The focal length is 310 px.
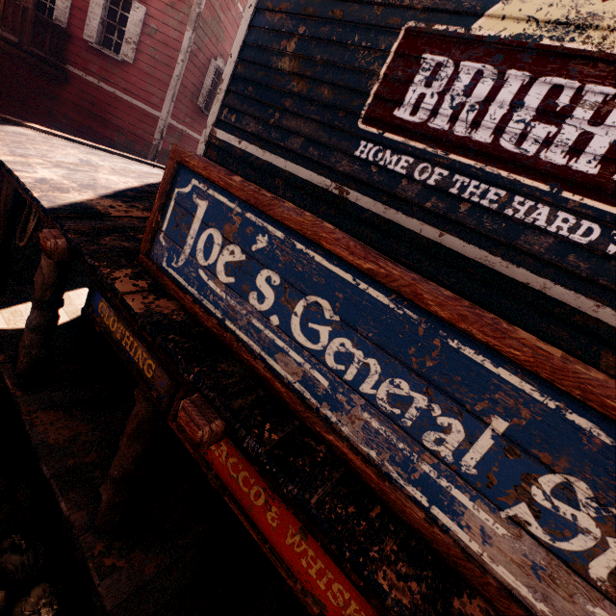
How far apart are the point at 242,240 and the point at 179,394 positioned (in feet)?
3.77

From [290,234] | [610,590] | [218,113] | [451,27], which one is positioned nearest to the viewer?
[610,590]

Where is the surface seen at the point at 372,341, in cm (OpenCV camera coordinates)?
(29, 15, 136)

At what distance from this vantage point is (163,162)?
9719 millimetres

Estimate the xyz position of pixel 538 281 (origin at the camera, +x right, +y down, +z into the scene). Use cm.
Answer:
(197, -23, 263)

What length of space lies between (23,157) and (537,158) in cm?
519

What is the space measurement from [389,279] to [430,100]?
280 centimetres

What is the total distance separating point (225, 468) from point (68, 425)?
10.7 feet

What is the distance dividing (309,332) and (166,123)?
1016 cm

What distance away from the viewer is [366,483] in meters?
1.36

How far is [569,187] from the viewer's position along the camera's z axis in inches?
99.9

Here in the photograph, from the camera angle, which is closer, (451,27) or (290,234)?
(290,234)

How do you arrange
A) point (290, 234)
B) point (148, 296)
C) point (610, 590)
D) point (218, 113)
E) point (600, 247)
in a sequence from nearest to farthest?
point (610, 590)
point (290, 234)
point (148, 296)
point (600, 247)
point (218, 113)

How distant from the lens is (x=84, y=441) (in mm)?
3834

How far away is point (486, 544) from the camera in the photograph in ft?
3.73

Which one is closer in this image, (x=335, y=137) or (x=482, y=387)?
(x=482, y=387)

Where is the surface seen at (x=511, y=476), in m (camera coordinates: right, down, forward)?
(0.72, 0.60, 1.09)

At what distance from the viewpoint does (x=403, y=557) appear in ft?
3.79

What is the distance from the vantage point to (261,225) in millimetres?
1692

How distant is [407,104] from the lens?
126 inches

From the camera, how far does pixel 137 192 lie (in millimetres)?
3566

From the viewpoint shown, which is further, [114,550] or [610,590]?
[114,550]

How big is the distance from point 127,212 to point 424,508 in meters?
3.35
